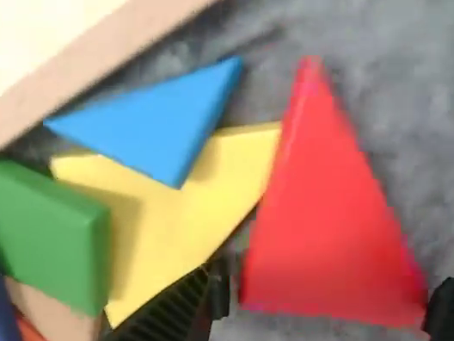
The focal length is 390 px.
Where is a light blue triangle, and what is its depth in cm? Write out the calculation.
Location: (159, 120)
Opposite edges: (141, 88), (172, 186)
Span in pixels = sqrt((172 - 141)^2 + (186 - 88)^2) = 103 px
Real span: about 2.3 cm
Distance = focal length * real span / span in pixels = 390 * 2.3 / 103 = 8.7 cm
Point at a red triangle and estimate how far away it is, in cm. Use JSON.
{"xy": [327, 224], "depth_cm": 10.5}
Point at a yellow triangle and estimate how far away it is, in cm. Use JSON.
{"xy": [190, 216], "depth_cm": 10.8}
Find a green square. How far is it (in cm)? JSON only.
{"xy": [44, 227], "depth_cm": 9.8}
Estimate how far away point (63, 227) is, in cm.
9.7
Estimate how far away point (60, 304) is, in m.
0.115
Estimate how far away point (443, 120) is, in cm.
10.4
